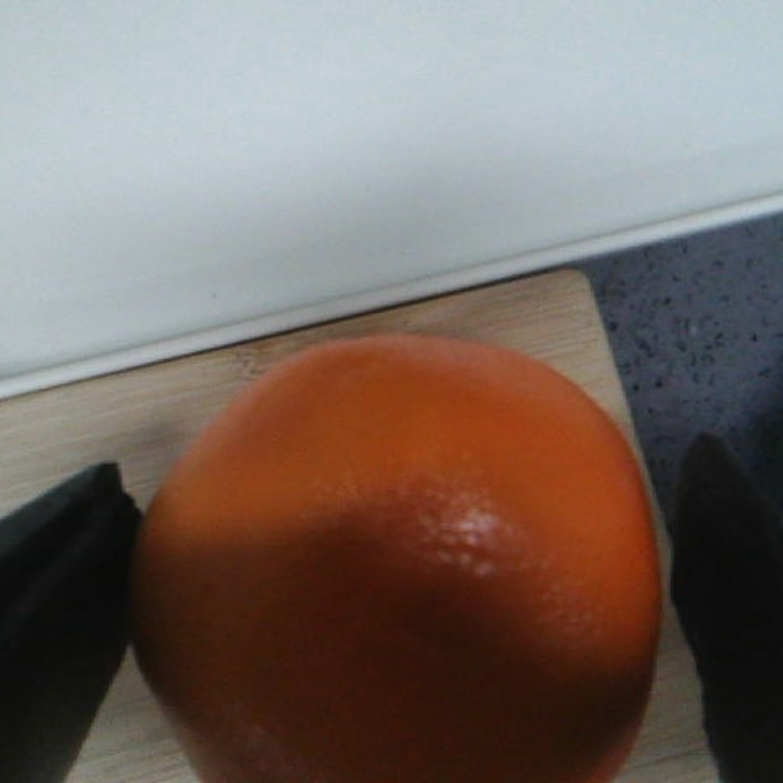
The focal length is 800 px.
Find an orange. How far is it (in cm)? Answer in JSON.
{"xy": [397, 571], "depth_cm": 9.0}
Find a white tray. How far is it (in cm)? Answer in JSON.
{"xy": [145, 180], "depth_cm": 17.5}
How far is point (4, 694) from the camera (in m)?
0.073
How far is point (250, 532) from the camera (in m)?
0.092
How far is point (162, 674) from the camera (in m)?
0.094
